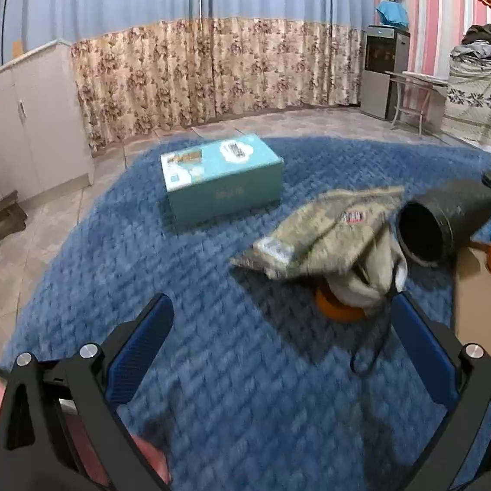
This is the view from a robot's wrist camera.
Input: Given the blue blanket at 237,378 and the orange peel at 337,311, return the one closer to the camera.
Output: The blue blanket.
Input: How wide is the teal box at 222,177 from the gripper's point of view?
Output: 11.2 centimetres.
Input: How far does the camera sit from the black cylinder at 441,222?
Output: 16.9 centimetres.
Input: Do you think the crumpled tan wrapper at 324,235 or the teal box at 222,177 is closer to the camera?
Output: The crumpled tan wrapper.
